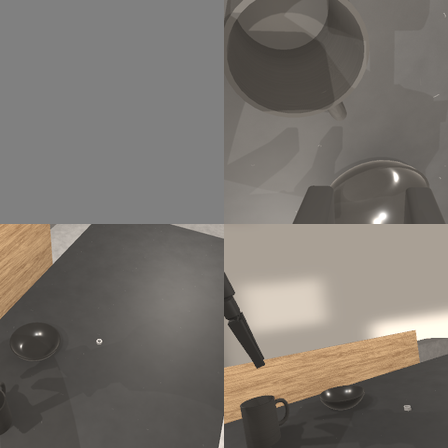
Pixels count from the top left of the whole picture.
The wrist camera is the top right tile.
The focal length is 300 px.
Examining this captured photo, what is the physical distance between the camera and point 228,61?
0.15 meters

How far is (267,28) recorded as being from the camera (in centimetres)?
23.7

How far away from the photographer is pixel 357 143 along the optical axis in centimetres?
33.5

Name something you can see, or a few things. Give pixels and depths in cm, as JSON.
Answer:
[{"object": "bowl", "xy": [372, 201], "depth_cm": 39.8}]

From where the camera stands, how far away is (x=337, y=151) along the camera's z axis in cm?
33.6

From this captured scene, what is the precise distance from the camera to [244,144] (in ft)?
0.98

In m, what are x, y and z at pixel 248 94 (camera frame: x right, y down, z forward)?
(-0.047, -0.010, 0.167)

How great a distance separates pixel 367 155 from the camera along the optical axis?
352 mm

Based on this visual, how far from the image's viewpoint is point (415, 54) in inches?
11.26

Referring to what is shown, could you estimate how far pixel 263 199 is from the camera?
0.35 metres
